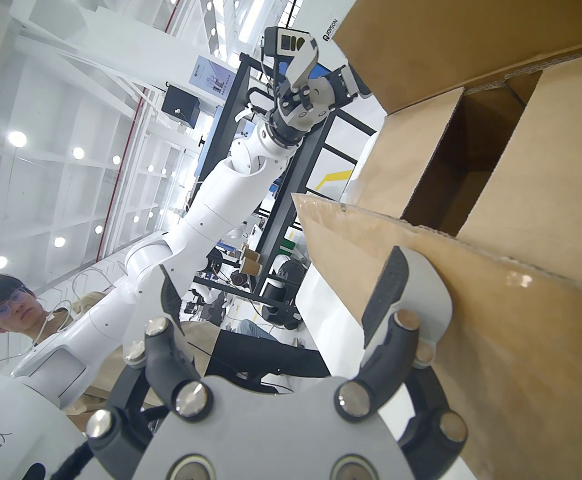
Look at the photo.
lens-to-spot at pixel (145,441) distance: 6.2 centimetres.
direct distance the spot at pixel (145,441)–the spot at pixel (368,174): 30.8 centimetres.
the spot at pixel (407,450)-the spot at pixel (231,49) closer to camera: The spot at pixel (407,450).
